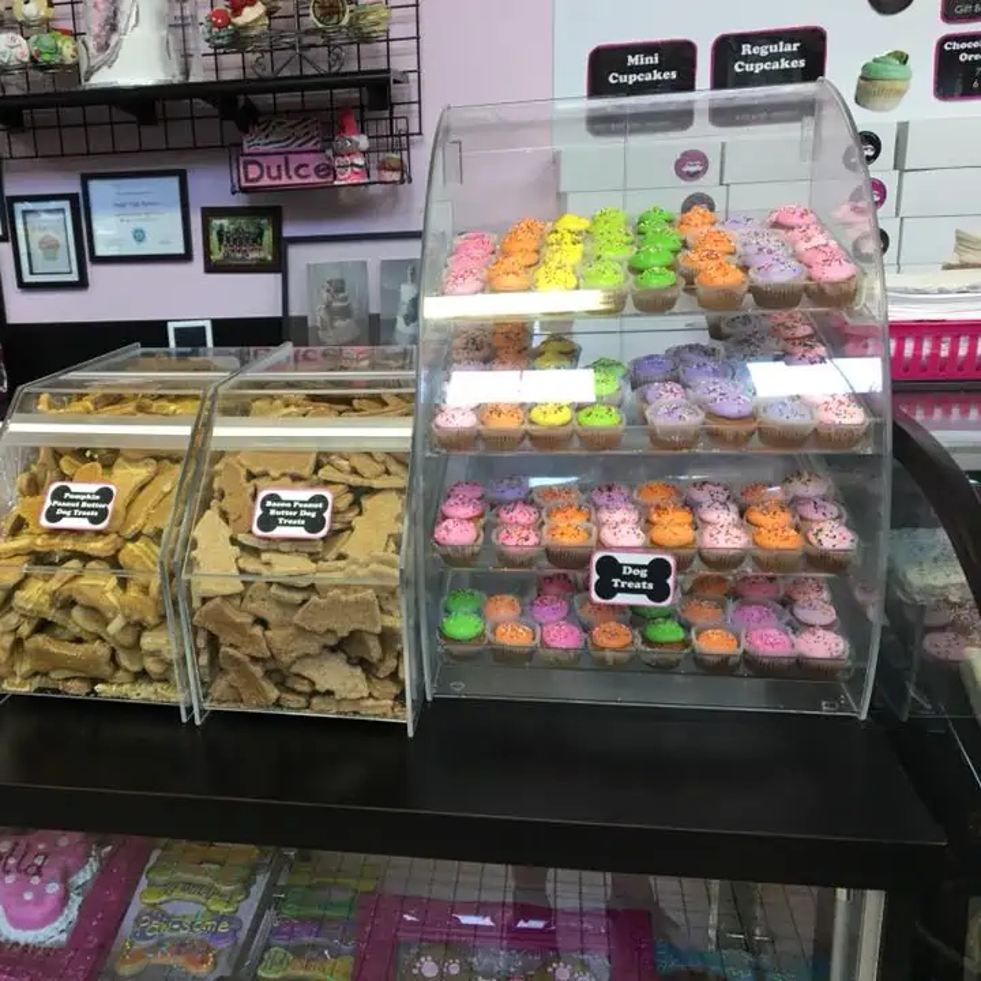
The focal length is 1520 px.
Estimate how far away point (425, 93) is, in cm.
205.1
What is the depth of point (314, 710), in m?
1.261
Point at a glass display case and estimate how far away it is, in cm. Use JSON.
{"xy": [649, 410], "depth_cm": 124.5}
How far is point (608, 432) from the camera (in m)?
1.242
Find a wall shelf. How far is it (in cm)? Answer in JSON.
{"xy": [153, 96], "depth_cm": 194.7}
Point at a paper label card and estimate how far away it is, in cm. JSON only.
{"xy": [632, 578], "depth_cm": 123.3}
